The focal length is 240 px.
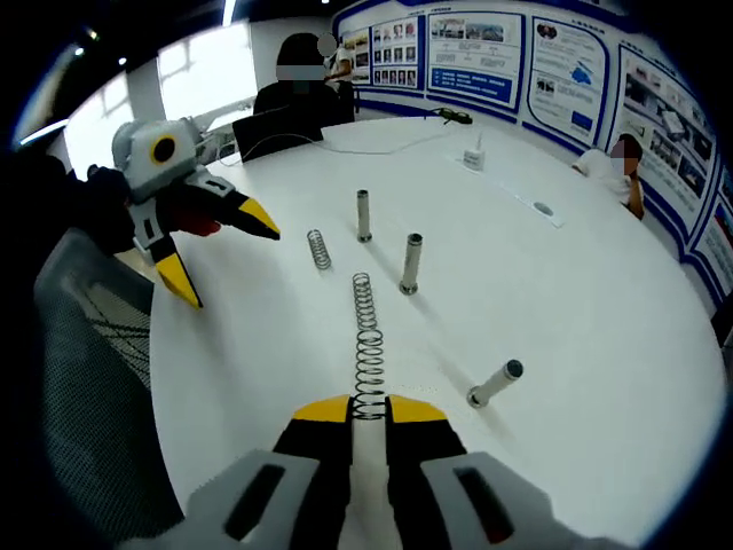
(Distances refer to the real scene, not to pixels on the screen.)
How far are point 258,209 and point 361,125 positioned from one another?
673mm

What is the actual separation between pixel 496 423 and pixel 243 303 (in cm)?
24.0

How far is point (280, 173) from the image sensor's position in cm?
41.3

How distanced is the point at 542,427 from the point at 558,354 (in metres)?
0.072

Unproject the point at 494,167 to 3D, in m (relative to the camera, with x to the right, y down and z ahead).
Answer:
(0.274, -0.257, 0.441)

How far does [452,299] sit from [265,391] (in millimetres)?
176

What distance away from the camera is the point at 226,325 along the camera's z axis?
193 mm

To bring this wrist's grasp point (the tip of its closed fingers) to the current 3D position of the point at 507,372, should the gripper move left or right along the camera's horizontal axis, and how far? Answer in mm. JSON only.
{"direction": "right", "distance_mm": 68}

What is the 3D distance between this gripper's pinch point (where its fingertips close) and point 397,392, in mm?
38

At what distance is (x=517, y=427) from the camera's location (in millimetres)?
130

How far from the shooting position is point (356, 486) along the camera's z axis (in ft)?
0.370

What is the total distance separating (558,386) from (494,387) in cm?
9.2

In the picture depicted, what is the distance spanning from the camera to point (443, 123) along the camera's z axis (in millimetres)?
761

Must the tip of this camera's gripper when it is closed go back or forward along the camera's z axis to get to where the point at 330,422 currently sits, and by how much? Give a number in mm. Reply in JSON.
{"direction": "back", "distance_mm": 50}

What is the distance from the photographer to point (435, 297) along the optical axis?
0.212 m

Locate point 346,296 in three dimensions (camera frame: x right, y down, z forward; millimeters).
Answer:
(-22, 11, 215)

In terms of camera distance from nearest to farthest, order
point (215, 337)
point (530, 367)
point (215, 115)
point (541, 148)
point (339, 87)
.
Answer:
1. point (530, 367)
2. point (215, 337)
3. point (541, 148)
4. point (339, 87)
5. point (215, 115)

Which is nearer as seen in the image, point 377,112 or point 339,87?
point 339,87

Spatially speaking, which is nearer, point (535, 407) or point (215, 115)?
point (535, 407)

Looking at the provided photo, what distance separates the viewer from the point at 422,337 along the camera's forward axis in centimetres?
18.6

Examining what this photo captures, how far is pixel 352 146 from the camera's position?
50.9cm

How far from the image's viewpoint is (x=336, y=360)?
0.175m

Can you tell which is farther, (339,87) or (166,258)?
(339,87)

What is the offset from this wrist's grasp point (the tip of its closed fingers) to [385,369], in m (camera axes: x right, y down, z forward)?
(0.007, 0.001, 0.044)

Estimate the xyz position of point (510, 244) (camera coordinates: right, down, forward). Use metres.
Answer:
(0.174, -0.049, 0.263)

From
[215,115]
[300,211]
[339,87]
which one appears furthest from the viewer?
[215,115]

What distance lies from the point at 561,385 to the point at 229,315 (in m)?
0.309
